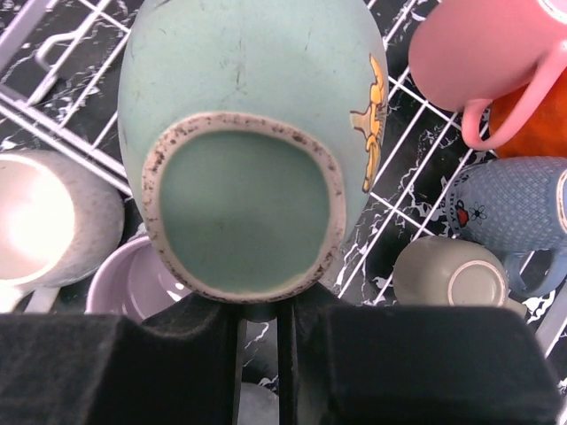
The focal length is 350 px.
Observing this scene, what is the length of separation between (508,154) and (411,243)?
0.333 feet

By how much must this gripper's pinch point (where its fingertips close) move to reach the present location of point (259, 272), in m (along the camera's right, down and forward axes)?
(0.003, -0.004, -0.071)

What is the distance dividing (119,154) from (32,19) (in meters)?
0.105

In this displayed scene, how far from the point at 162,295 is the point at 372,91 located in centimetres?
25.8

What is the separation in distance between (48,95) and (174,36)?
0.927ft

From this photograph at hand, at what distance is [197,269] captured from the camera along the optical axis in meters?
0.076

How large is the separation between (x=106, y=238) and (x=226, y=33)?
209 millimetres

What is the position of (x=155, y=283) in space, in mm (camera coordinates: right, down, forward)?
(-106, 56, 288)

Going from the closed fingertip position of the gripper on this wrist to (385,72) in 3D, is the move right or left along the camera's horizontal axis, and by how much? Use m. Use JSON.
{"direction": "right", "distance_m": 0.034}

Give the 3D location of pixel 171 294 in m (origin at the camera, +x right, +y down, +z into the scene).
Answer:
(-0.094, 0.066, 0.290)

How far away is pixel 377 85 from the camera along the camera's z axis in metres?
0.083

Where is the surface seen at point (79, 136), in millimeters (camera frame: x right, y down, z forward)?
(-170, -66, 287)

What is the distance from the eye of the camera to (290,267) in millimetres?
78

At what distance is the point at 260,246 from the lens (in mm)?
75

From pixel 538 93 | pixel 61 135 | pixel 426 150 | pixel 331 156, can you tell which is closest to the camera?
pixel 331 156

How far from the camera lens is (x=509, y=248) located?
0.762 ft

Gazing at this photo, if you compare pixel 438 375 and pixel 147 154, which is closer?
pixel 438 375

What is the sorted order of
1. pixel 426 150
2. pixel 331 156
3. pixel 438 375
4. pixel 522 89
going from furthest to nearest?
pixel 426 150 > pixel 522 89 > pixel 331 156 > pixel 438 375

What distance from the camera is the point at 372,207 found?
31.3 cm

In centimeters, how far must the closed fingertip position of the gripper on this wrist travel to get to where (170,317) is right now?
7.6

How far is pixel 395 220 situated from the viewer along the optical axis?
31.5 cm

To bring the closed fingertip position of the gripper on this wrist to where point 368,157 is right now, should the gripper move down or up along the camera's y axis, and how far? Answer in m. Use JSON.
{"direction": "up", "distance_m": 0.031}

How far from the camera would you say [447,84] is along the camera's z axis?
0.247 metres

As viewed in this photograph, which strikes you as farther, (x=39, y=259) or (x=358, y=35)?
(x=39, y=259)

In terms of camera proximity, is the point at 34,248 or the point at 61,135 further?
the point at 61,135

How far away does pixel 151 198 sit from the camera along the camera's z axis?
0.225ft

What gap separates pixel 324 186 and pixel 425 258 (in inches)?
7.68
